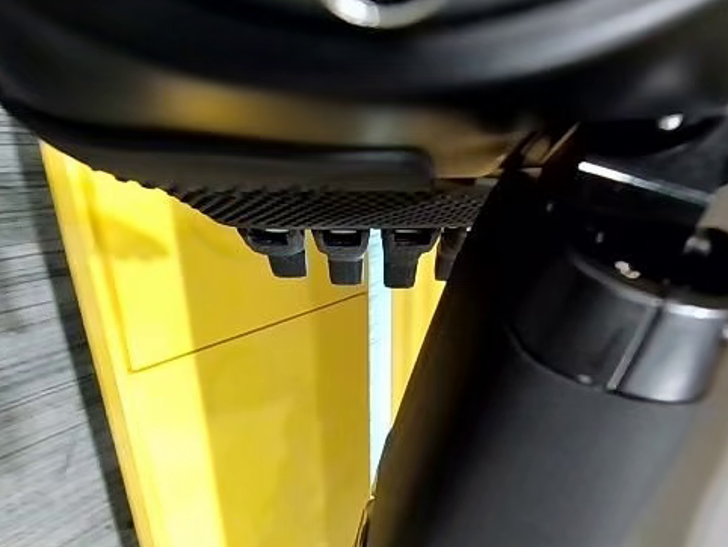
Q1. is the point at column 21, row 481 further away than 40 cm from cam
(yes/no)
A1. yes

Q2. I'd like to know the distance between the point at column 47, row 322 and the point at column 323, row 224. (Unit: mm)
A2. 630 mm

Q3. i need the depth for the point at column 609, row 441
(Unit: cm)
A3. 6.3 cm

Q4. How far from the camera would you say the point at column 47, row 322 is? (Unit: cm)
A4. 59.4 cm

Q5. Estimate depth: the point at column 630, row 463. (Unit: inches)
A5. 2.5 in

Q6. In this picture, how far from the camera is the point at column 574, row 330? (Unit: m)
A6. 0.058 m

